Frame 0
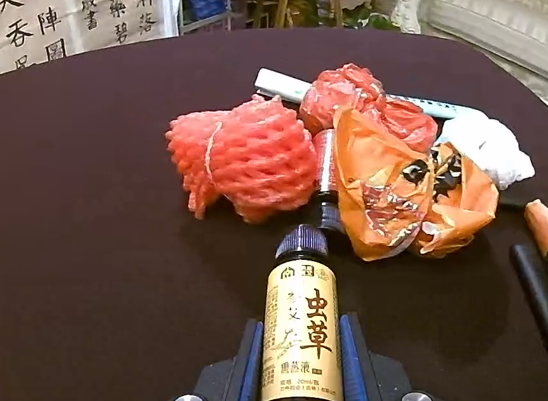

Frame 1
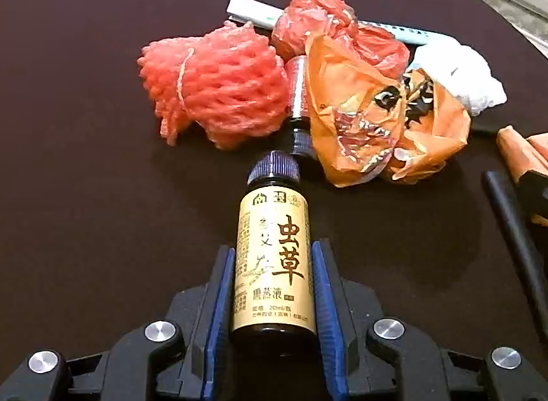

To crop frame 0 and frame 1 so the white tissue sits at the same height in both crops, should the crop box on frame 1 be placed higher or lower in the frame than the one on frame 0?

higher

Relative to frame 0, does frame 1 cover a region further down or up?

down

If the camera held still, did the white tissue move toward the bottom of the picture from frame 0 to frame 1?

no

